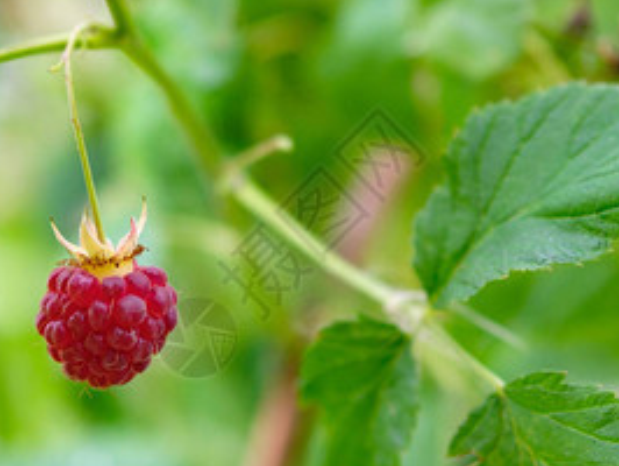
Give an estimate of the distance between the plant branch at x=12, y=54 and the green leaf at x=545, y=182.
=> ~6.9 cm
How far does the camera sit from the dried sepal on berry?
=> ~20.6 cm
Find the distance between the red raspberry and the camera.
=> ~20.1 cm
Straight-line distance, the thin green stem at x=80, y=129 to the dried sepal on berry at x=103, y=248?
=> ~1.7 cm
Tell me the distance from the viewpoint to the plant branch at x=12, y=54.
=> ~20.5 cm
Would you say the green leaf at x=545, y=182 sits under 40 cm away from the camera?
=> yes
